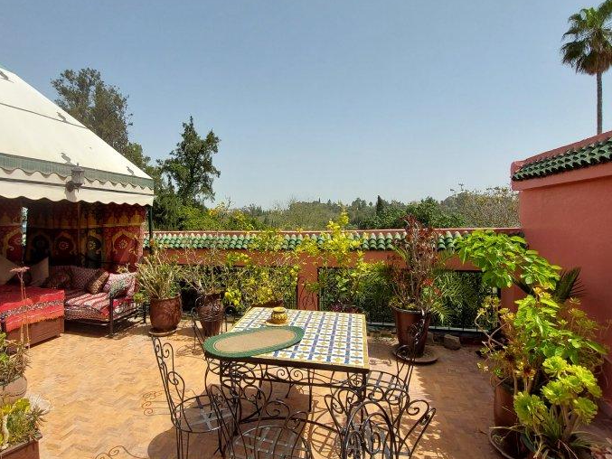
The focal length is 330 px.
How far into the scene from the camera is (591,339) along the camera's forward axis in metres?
3.80

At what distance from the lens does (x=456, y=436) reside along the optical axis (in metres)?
3.64

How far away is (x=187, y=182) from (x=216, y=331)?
2096 centimetres

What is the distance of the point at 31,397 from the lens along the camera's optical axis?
12.2 ft

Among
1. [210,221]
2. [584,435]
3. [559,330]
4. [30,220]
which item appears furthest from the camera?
[210,221]

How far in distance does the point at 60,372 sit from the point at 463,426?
17.4ft

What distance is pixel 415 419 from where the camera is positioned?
13.1 ft

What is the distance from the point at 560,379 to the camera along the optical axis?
2642 mm

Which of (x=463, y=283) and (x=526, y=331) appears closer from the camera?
(x=526, y=331)

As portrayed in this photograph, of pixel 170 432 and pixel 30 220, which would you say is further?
pixel 30 220

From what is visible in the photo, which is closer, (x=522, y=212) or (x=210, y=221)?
(x=522, y=212)

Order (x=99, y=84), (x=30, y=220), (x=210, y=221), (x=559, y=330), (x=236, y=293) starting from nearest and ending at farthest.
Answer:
(x=559, y=330), (x=236, y=293), (x=30, y=220), (x=210, y=221), (x=99, y=84)

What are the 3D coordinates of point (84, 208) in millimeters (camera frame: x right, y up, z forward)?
(-5368, 511, 7468)

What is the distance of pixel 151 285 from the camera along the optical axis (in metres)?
6.09

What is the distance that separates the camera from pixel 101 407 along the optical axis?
375 cm

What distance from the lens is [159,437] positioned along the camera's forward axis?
3.30m

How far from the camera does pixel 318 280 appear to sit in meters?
6.84

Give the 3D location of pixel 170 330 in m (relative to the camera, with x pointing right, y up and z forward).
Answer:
(-2.65, -1.94, 6.20)

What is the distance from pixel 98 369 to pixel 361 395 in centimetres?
417

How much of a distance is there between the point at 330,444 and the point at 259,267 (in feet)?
11.4

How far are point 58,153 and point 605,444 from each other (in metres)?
7.72

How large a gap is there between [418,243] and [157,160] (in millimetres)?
23730

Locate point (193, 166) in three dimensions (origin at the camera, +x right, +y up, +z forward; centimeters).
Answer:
(-886, 485, 2468)
